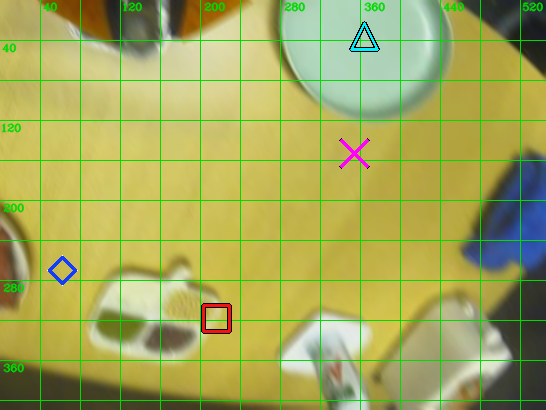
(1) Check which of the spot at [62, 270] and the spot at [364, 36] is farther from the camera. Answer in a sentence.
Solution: Of the spot at [62, 270] and the spot at [364, 36], the one sitting further away is the spot at [62, 270].
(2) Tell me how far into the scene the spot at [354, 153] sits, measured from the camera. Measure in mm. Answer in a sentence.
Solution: From the viewpoint of this photo, the spot at [354, 153] is 470 mm away.
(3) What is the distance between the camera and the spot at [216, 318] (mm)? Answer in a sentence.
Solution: The camera's distance to the spot at [216, 318] comes out to 549 mm.
